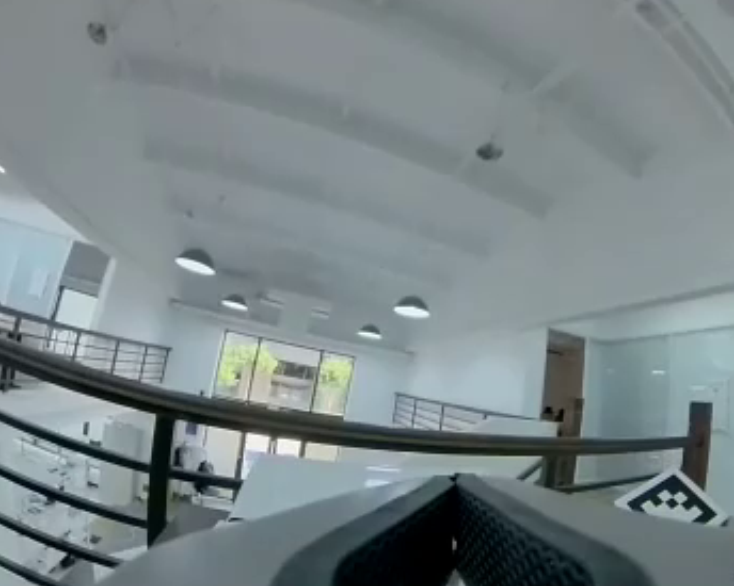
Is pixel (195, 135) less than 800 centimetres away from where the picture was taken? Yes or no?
Yes.
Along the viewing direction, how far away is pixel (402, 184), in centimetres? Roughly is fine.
436
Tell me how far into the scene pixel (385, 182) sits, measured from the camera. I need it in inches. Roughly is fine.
173
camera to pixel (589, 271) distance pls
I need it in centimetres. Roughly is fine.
314
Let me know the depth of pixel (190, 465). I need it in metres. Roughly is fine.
6.00
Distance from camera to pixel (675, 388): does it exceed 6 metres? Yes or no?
No.
